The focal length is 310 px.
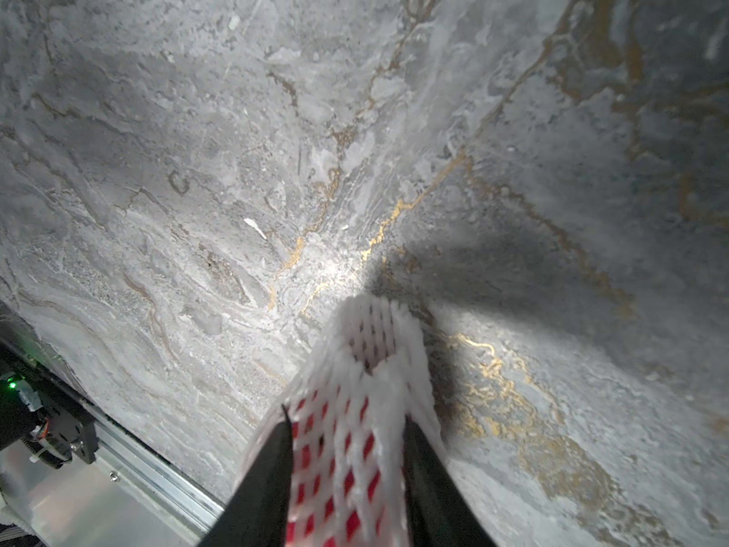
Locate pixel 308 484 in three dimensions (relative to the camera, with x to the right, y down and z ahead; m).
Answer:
(-0.015, 0.052, 0.081)

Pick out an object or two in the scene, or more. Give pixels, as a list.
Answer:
- white diamond-mesh foam net [371,326]

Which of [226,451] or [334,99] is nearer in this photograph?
[334,99]

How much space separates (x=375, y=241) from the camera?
0.127 meters

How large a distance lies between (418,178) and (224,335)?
0.143m

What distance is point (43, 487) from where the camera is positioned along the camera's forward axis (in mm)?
452

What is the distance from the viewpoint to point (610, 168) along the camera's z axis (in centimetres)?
9.3

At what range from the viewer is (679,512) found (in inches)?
4.70

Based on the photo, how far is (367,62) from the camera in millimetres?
106

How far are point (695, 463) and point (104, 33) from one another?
29.7cm

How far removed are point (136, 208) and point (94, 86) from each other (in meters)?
0.062

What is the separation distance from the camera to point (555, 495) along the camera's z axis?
13.6 cm

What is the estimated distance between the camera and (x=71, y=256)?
21.8cm

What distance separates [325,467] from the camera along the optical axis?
82mm

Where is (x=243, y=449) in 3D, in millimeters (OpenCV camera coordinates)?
(-87, 117, 216)

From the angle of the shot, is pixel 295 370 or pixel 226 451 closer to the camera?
pixel 295 370

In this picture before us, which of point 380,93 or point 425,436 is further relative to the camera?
point 380,93

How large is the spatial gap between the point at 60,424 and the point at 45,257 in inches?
7.52
